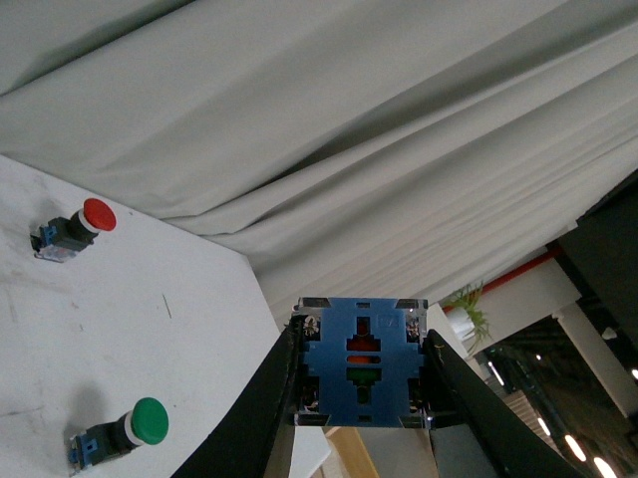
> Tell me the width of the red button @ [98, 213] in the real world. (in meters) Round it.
0.04 m
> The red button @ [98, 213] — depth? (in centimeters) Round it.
40 cm
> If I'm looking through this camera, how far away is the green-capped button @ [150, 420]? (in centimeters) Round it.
33 cm
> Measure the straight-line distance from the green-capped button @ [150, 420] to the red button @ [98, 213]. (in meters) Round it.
0.21 m
